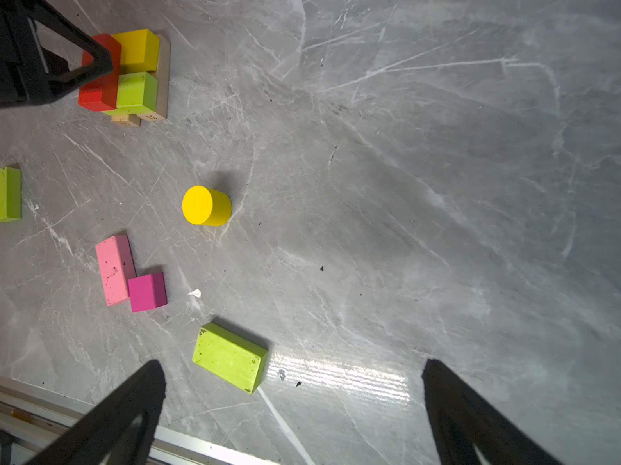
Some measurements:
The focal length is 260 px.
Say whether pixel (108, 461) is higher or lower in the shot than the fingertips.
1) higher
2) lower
2) lower
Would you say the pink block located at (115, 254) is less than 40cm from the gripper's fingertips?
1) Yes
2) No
1) Yes
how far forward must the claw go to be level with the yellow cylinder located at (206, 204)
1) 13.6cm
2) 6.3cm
1) 13.6cm
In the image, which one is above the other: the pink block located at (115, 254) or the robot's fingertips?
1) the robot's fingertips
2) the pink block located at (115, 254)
2) the pink block located at (115, 254)
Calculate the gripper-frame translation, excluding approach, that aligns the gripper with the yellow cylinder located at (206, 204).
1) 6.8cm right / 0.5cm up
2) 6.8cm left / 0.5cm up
2) 6.8cm left / 0.5cm up
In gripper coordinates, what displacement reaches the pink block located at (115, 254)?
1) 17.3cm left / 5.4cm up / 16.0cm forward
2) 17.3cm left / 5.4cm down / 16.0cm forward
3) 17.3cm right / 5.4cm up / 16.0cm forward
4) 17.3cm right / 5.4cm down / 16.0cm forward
2) 17.3cm left / 5.4cm down / 16.0cm forward
